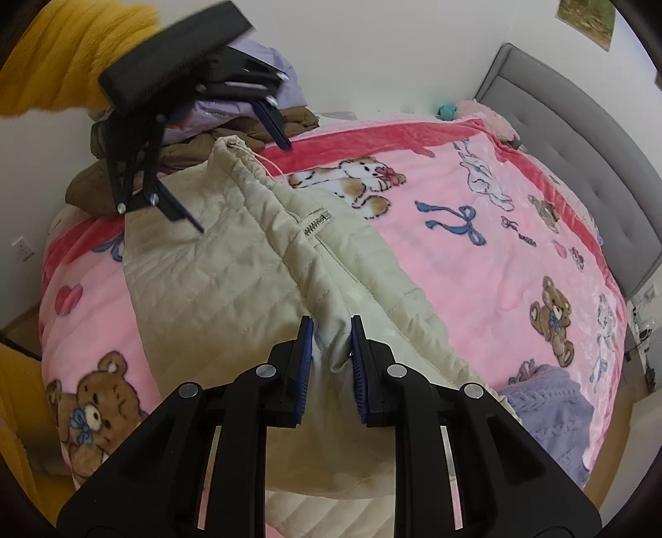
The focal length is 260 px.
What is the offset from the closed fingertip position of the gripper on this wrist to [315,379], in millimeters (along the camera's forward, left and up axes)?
(-15, 8, -21)

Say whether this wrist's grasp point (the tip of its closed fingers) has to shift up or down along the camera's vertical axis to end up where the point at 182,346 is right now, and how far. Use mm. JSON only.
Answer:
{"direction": "down", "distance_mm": 29}

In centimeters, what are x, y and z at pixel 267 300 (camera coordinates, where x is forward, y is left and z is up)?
(16.1, 4.1, -2.6)

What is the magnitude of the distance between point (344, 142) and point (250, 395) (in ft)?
2.090

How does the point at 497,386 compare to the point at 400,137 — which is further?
the point at 400,137

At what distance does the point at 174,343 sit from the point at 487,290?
49.4 centimetres

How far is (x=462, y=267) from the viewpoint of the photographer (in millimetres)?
437

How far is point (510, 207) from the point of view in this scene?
0.628 meters

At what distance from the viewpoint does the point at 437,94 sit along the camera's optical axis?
3.392ft

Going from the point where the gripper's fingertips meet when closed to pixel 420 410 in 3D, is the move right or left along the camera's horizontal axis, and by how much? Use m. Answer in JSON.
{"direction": "right", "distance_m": 0.025}

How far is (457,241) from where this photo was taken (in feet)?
1.549

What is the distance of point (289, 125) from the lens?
1.824 feet

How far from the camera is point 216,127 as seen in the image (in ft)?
1.403

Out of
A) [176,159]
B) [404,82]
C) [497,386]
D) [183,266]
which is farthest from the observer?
[404,82]

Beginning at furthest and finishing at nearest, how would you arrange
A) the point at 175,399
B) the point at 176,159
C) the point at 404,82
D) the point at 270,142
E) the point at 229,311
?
the point at 404,82 → the point at 270,142 → the point at 176,159 → the point at 229,311 → the point at 175,399

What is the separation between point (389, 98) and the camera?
3.070 feet

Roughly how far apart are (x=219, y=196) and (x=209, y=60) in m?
0.154

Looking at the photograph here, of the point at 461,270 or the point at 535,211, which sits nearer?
the point at 461,270

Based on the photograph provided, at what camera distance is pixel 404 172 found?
0.573m

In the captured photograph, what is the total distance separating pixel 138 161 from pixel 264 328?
152 millimetres

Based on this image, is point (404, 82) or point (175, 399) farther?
point (404, 82)

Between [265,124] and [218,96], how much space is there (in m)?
0.052

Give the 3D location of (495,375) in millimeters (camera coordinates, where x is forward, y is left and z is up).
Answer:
(319, -268, -186)

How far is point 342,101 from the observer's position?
2.760 ft

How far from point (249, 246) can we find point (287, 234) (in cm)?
3.3

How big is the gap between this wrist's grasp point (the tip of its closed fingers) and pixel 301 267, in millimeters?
55

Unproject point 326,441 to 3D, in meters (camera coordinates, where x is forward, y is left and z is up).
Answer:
(0.102, 0.002, -0.088)
